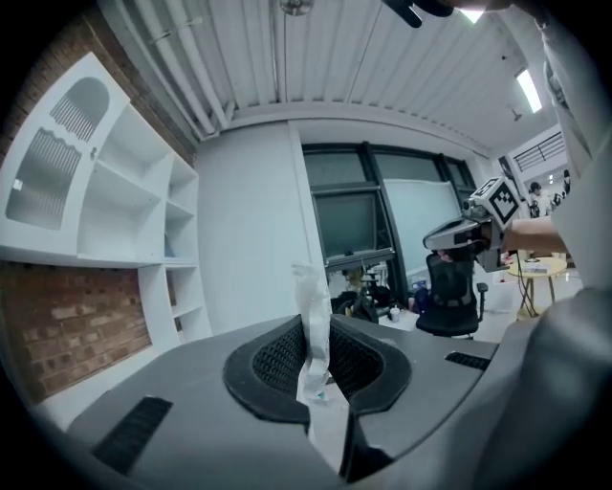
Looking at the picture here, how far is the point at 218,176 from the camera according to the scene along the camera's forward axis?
1.191 metres

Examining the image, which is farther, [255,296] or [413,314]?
[413,314]

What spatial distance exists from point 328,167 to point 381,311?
1.920m

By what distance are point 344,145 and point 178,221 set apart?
2.064m

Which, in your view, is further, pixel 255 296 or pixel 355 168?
pixel 355 168

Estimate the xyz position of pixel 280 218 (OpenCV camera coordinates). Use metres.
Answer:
(-0.242, -0.218, 1.199)

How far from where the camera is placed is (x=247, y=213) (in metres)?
1.175

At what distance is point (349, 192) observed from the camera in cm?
158.4

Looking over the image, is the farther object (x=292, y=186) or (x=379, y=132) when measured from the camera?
(x=379, y=132)

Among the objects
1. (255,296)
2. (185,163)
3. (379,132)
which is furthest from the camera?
(379,132)

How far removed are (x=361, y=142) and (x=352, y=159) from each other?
0.932 ft

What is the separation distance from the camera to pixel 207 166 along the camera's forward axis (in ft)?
3.917

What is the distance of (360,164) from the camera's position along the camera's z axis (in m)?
1.852

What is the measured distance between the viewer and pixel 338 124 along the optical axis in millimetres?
1381

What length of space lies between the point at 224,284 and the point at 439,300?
210.0 cm

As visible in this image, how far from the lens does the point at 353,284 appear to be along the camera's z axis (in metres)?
1.737

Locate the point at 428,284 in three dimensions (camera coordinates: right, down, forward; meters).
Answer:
(1.492, 0.504, 1.471)

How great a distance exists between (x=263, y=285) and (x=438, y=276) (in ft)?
5.719

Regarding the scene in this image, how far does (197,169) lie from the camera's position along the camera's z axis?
117.8 cm

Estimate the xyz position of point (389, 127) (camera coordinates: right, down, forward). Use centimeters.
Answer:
(105.6, -153.7, 145.0)

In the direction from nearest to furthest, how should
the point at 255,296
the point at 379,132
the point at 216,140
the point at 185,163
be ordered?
the point at 185,163, the point at 255,296, the point at 216,140, the point at 379,132

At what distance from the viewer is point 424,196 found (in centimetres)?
176.5

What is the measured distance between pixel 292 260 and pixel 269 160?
98.6 centimetres
